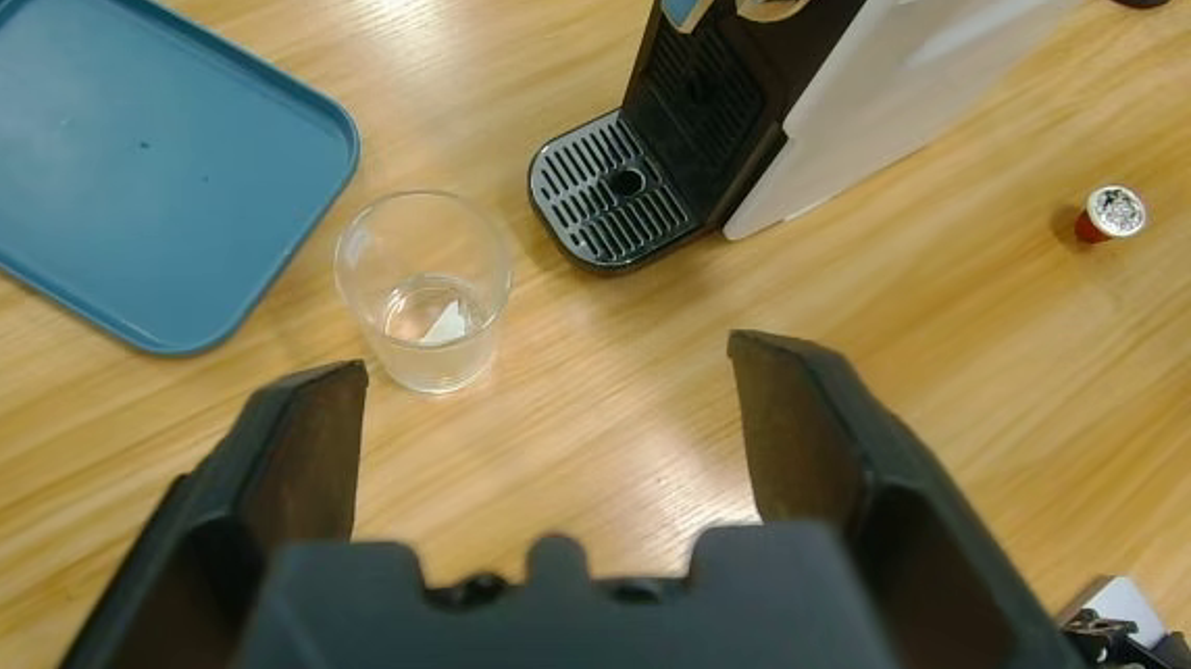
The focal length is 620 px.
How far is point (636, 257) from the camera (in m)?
0.34
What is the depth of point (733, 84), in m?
0.27
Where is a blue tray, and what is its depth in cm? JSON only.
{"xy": [123, 161], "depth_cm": 33.3}
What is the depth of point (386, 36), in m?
0.37
